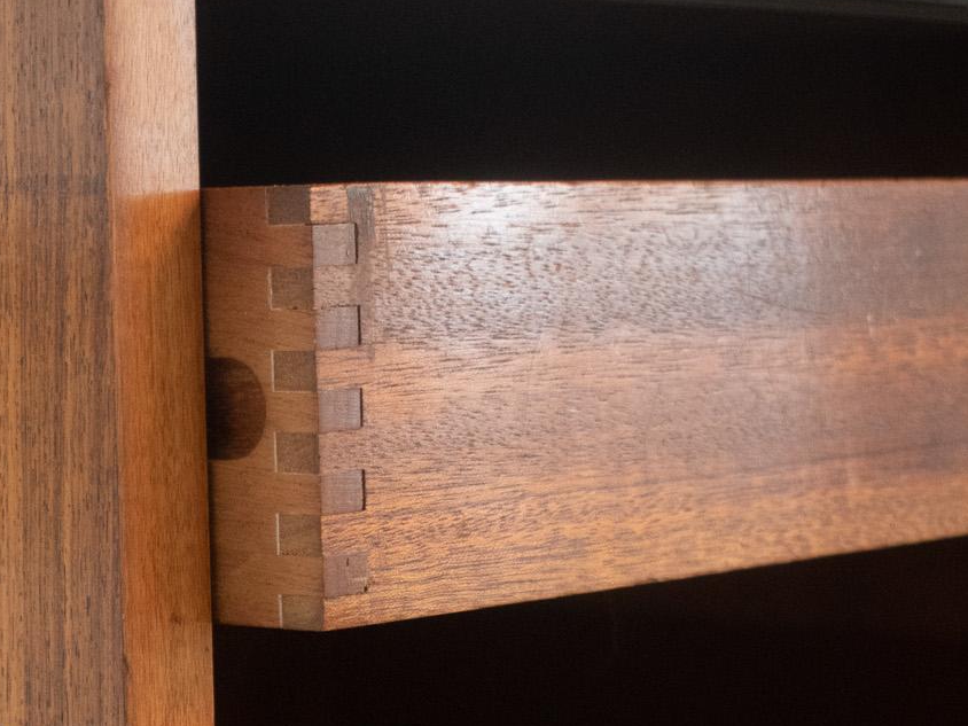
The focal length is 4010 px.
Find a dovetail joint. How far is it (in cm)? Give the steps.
Position in the image: (319, 389)
Opposite edges: (309, 187), (324, 624)
Apparent size = sqrt((324 - 309)**2 + (624 - 187)**2) = 437 px
Physical size ~ 10.0 cm
Depth = focal length * physical size / apparent size = 4010 * 10.0 / 437 = 91.8 cm
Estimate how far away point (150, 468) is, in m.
0.93
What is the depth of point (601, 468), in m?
0.98
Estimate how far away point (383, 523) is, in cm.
93.0
